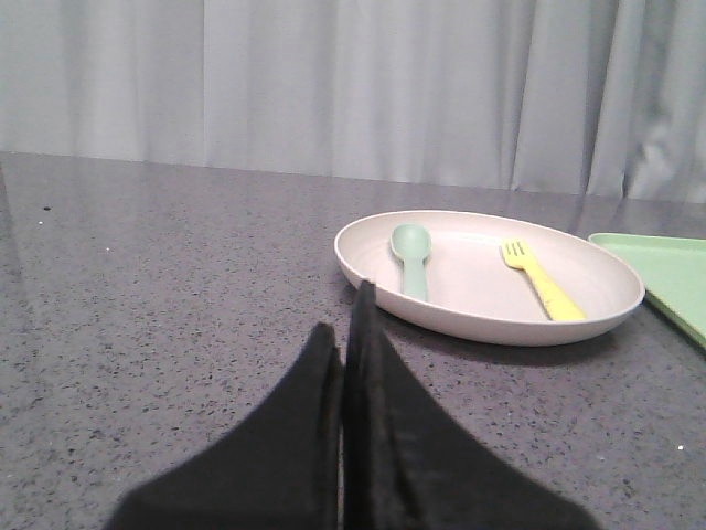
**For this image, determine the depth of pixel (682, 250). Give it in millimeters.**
547 mm

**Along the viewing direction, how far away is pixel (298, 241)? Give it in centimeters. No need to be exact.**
51 cm

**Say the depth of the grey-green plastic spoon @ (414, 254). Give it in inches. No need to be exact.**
17 in

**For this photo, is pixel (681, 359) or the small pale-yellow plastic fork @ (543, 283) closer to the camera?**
Pixel (681, 359)

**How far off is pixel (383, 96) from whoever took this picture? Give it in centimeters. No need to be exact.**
74 cm

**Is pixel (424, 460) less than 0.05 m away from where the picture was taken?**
No

